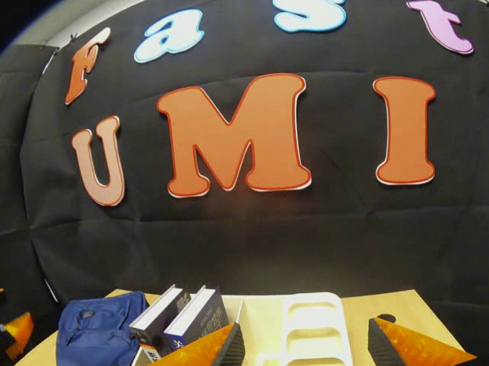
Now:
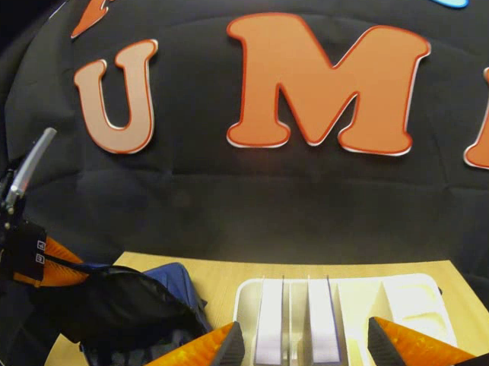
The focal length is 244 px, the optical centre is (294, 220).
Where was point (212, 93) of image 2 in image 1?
[156, 158]
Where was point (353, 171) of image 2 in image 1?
[270, 208]
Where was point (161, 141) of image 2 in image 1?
[130, 196]
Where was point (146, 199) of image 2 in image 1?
[125, 242]
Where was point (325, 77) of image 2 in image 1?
[224, 134]
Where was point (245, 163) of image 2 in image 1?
[186, 210]
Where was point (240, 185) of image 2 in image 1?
[186, 229]
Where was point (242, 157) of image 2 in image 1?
[183, 205]
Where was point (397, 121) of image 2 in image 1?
[291, 157]
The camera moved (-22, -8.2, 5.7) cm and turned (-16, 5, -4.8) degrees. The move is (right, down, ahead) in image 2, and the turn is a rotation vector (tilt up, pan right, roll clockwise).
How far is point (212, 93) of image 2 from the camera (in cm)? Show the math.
Match in image 1: (156, 158)
Lens distortion: too large to triangulate
Estimated depth ≈ 36.7 cm
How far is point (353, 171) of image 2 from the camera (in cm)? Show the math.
Match in image 1: (270, 208)
Lens distortion: too large to triangulate
Estimated depth ≈ 48.0 cm
